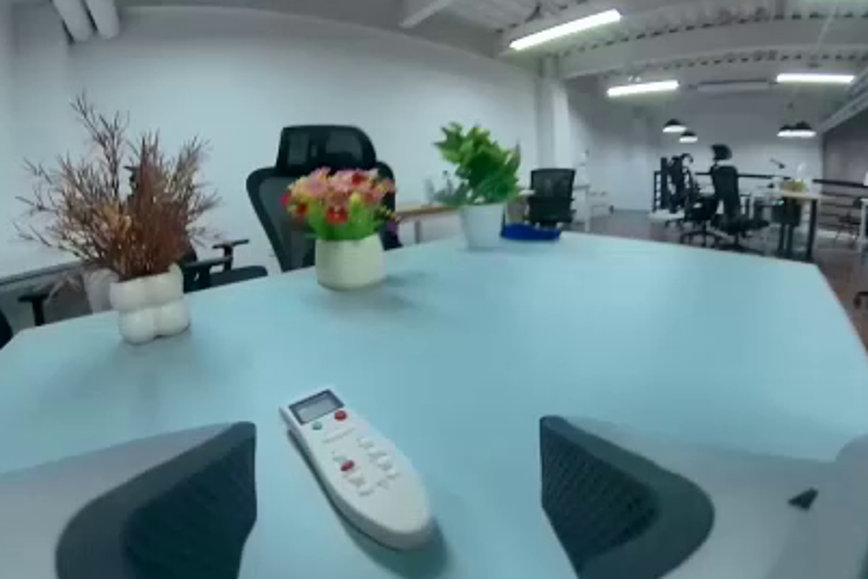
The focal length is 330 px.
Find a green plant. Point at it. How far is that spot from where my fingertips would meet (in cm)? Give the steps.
Where the fingertips would meet: pixel (425, 411), depth ≈ 11.0 cm
Green plant: pixel (486, 171), depth ≈ 78.0 cm
Ahead = object depth - fingertip depth = 78.0 - 11.0 = 67.0 cm
Right of the fingertips ≈ 20.1 cm
Down from the fingertips ≈ -27.6 cm
Straight-line distance = √(ahead² + right² + down²) = √(67.0² + 20.1² + (-27.6)²) = 75.2 cm
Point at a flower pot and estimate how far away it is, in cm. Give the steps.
Location: (348, 264)
Edge pixels: (315, 267), (382, 259)
Span in pixels = √((382 - 315)² + (267 - 259)²) = 67 px
Real span ≈ 12.6 cm
Depth = focal length · real span / span in pixels = 330 · 12.6 / 67 = 62.1 cm
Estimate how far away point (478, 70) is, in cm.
413.4
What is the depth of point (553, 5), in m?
3.503
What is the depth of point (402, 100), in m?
3.595
